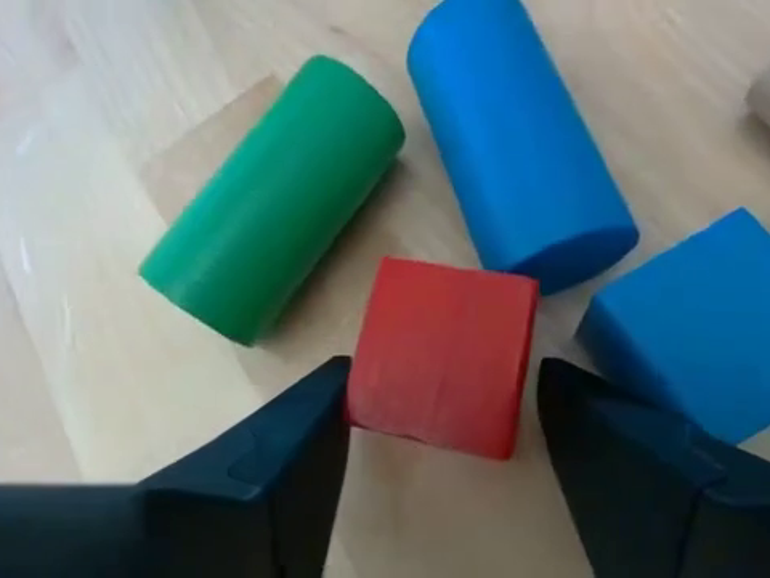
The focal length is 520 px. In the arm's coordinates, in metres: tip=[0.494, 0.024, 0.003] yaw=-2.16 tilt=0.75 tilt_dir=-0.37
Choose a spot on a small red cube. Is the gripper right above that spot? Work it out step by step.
Small red cube: pixel (443, 357)
Where the gripper would land: (453, 384)
Gap right in the picture ~ 0.002 m
Gap up in the picture ~ -0.001 m
Picture right, in the arm's axes = (cos(yaw), sin(yaw)) = (cos(-2.16), sin(-2.16)) = (-0.556, -0.831)
Picture up, in the arm's axes = (-sin(yaw), cos(yaw)) = (0.831, -0.556)
Move = gap right * picture right + gap up * picture up = 0.002 * (-0.556, -0.831) + (-0.001) * (0.831, -0.556) = (-0.002, -0.001) m
New position = tip + move = (0.494, 0.024) + (-0.002, -0.001) = (0.492, 0.023) m
Distance to move = sqrt((-0.002)**2 + (-0.001)**2) = 0.002 m
Lined up (within 0.02 m)? 0.002 < 0.02, so yes
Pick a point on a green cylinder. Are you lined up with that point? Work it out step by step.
Green cylinder: pixel (273, 196)
Where the gripper would land: (453, 384)
Gap right in the picture ~ -0.032 m
Gap up in the picture ~ 0.034 m
Picture right, in the arm's axes = (cos(yaw), sin(yaw)) = (cos(-2.16), sin(-2.16)) = (-0.556, -0.831)
Picture up, in the arm's axes = (-sin(yaw), cos(yaw)) = (0.831, -0.556)
Move = gap right * picture right + gap up * picture up = -0.032 * (-0.556, -0.831) + 0.034 * (0.831, -0.556) = (0.046, 0.008) m
New position = tip + move = (0.494, 0.024) + (0.046, 0.008) = (0.540, 0.032) m
Distance to move = sqrt(0.046**2 + 0.008**2) = 0.047 m
Lined up (within 0.02 m)? 0.047 >= 0.02, so no
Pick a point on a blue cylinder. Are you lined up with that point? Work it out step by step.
Blue cylinder: pixel (518, 137)
Where the gripper would land: (453, 384)
Gap right in the picture ~ 0.017 m
Gap up in the picture ~ 0.039 m
Picture right, in the arm's axes = (cos(yaw), sin(yaw)) = (cos(-2.16), sin(-2.16)) = (-0.556, -0.831)
Picture up, in the arm's axes = (-sin(yaw), cos(yaw)) = (0.831, -0.556)
Move = gap right * picture right + gap up * picture up = 0.017 * (-0.556, -0.831) + 0.039 * (0.831, -0.556) = (0.023, -0.036) m
New position = tip + move = (0.494, 0.024) + (0.023, -0.036) = (0.517, -0.012) m
Distance to move = sqrt(0.023**2 + (-0.036)**2) = 0.043 m
Lined up (within 0.02 m)? 0.043 >= 0.02, so no
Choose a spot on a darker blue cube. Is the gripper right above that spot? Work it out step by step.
Darker blue cube: pixel (724, 326)
Where the gripper would land: (453, 384)
Gap right in the picture ~ 0.044 m
Gap up in the picture ~ 0.001 m
Picture right, in the arm's axes = (cos(yaw), sin(yaw)) = (cos(-2.16), sin(-2.16)) = (-0.556, -0.831)
Picture up, in the arm's axes = (-sin(yaw), cos(yaw)) = (0.831, -0.556)
Move = gap right * picture right + gap up * picture up = 0.044 * (-0.556, -0.831) + 0.001 * (0.831, -0.556) = (-0.024, -0.037) m
New position = tip + move = (0.494, 0.024) + (-0.024, -0.037) = (0.470, -0.013) m
Distance to move = sqrt((-0.024)**2 + (-0.037)**2) = 0.044 m
Lined up (within 0.02 m)? 0.044 >= 0.02, so no
